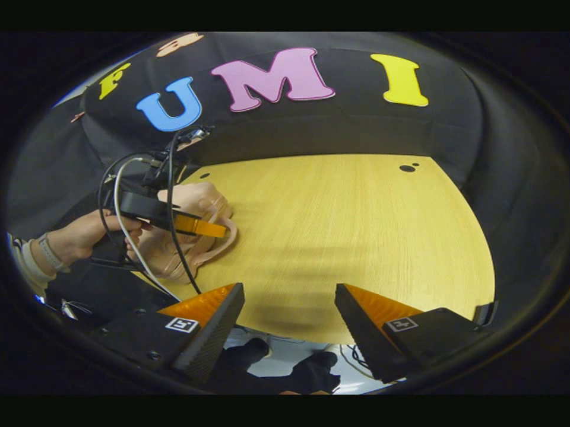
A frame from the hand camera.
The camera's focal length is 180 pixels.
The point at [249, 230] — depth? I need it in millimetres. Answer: approximately 435 mm
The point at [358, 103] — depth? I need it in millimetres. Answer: approximately 451 mm
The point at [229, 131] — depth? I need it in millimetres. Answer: approximately 657 mm
